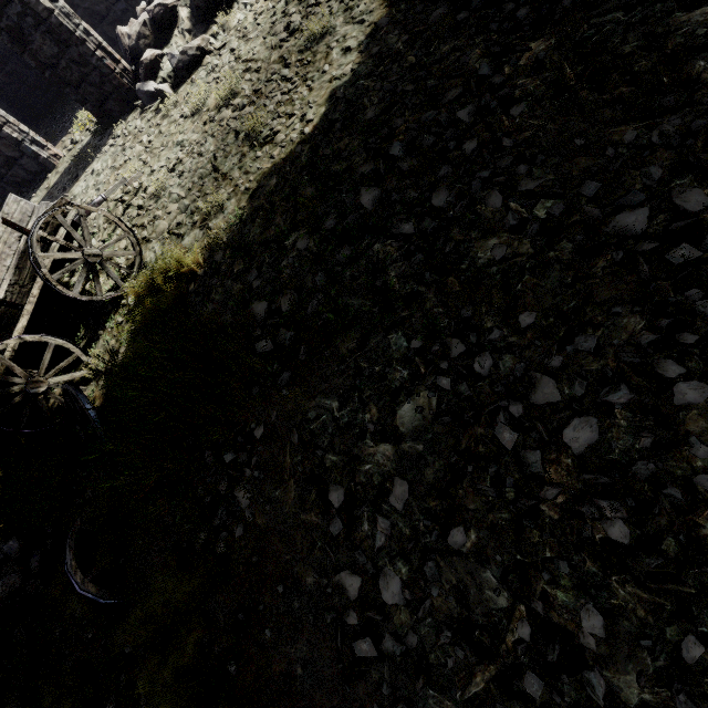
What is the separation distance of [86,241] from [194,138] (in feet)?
8.09

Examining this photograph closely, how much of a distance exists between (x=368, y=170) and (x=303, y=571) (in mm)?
3588

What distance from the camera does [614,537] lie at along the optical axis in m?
1.82

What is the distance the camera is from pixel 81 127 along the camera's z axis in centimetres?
810

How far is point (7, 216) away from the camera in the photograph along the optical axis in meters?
5.20

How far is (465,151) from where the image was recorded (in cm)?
311

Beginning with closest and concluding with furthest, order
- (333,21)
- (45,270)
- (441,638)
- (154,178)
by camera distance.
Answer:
(441,638) → (45,270) → (333,21) → (154,178)

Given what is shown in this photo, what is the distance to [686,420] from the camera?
185cm

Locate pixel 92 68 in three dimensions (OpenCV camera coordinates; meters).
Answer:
(-5.05, -5.52, 6.83)

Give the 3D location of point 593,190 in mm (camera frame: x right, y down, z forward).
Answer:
(1658, -1130, 2451)

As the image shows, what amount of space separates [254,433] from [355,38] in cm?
506

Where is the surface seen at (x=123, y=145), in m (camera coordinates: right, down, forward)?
(-4.52, -4.09, 6.94)

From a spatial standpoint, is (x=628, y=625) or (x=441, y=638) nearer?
(x=628, y=625)

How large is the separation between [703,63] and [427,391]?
9.63ft

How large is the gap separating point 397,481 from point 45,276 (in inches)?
188

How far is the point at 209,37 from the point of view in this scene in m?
6.59

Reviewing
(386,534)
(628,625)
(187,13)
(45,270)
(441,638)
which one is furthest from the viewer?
(187,13)

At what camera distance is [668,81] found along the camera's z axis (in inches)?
98.4

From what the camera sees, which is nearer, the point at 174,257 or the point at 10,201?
the point at 174,257

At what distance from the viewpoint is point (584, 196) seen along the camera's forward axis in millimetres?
2486

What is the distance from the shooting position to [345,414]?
9.21 feet

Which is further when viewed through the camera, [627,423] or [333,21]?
[333,21]

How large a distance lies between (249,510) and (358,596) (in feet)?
3.64
